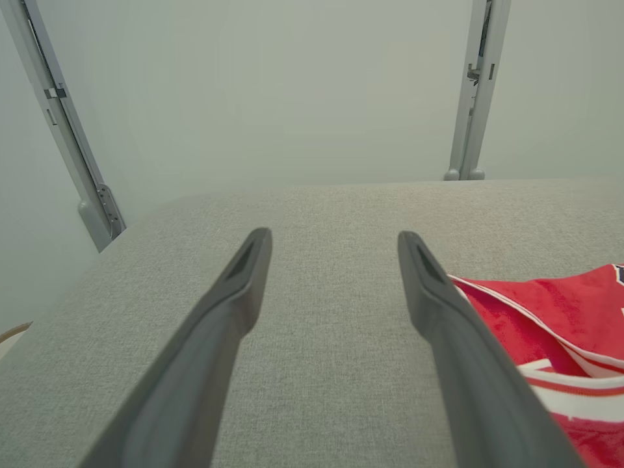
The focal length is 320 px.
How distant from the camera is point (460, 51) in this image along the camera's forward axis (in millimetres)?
695

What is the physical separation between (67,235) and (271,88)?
23.16 inches

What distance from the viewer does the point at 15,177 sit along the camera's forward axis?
60.8 cm

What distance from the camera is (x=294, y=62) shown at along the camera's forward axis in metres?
0.723

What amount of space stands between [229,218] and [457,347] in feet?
1.273

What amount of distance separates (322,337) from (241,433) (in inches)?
3.33

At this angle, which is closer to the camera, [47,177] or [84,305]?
[84,305]

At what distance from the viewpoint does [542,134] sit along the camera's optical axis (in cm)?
77.8

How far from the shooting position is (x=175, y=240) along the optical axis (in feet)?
1.296

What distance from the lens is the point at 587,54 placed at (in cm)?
67.1

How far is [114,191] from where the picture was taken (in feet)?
3.020

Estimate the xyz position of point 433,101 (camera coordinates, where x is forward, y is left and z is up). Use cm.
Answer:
(75.6, -29.8, 32.5)

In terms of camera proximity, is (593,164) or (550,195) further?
(593,164)

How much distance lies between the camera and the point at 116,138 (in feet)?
2.734

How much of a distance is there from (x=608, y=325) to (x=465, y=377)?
0.231m

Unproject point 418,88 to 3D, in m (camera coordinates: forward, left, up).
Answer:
(0.743, -0.258, 0.351)

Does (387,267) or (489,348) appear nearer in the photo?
(489,348)
